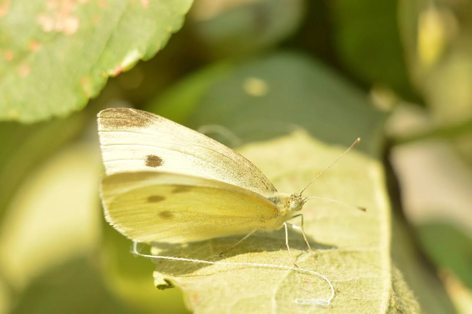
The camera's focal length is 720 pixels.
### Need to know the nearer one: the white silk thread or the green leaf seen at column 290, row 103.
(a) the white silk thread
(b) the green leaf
a

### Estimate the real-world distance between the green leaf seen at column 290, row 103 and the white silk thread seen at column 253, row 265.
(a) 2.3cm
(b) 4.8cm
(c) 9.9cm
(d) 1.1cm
b

